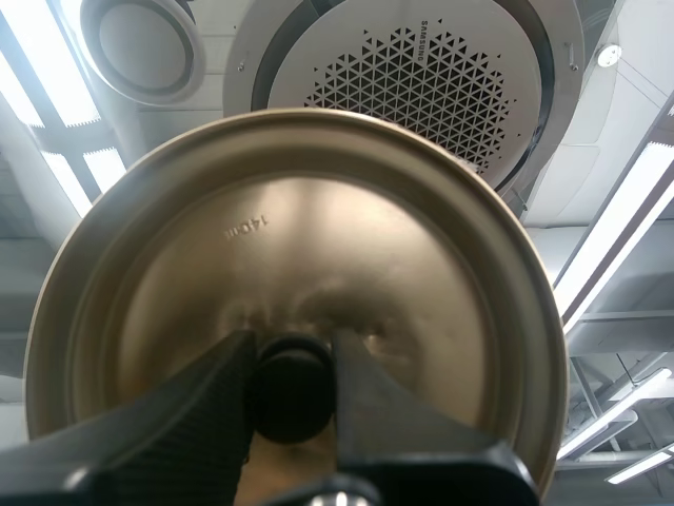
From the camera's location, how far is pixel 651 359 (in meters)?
2.86

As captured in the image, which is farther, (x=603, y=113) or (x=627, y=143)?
(x=627, y=143)

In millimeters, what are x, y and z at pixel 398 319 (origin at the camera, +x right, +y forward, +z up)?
(19, 143, -24)

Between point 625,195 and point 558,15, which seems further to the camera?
point 625,195

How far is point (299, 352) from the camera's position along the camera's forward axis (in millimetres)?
122

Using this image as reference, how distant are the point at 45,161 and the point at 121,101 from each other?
1.145 feet

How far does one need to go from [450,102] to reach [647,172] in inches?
28.46

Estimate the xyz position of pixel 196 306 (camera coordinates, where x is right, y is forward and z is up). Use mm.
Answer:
(-52, 144, -19)

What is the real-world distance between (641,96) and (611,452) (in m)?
4.45

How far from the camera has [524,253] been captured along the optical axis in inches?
5.31

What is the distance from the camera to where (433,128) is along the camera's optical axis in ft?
3.66

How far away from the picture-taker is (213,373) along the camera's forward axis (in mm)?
94

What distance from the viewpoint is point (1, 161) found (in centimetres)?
100.1

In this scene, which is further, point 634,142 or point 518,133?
point 634,142

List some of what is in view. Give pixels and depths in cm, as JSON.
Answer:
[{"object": "lid", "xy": [317, 265], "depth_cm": 14.4}]

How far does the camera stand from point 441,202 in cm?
14.0

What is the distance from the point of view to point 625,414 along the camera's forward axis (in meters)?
3.57

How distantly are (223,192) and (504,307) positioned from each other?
10.5 cm
